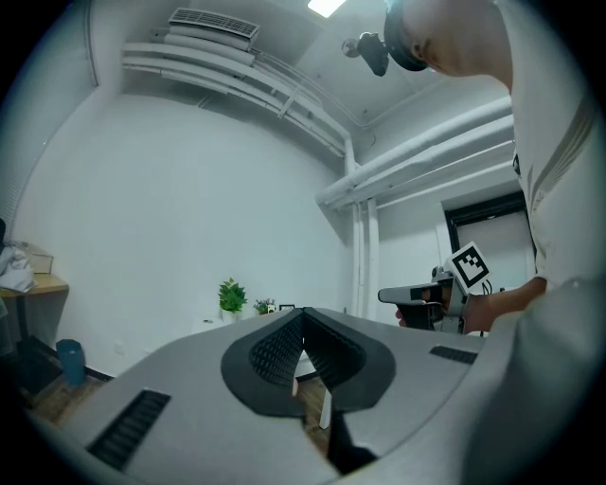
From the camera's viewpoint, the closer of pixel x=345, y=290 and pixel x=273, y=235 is pixel x=273, y=235.
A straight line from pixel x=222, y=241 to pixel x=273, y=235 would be 0.43 metres long.
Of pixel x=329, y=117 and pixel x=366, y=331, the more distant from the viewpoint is pixel x=329, y=117.
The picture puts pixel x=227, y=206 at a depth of 1.08 metres.
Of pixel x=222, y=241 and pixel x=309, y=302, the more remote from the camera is pixel x=309, y=302.
